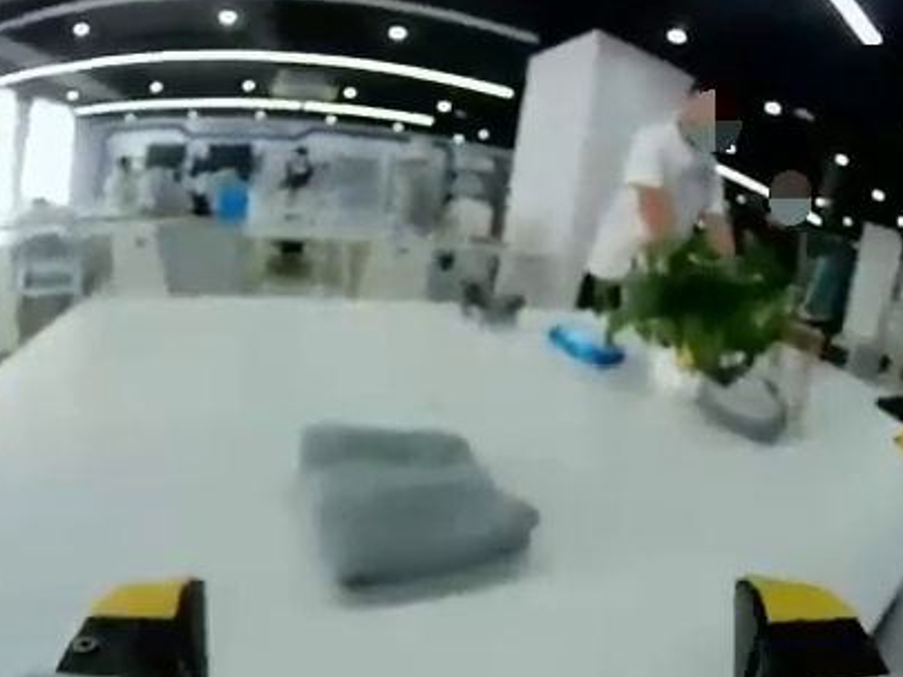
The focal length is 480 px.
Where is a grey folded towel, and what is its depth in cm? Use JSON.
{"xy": [401, 506], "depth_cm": 39.5}
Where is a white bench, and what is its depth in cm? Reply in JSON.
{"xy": [70, 470], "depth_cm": 37.7}
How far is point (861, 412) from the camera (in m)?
0.976
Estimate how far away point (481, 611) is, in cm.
33.5
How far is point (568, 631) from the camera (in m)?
0.322
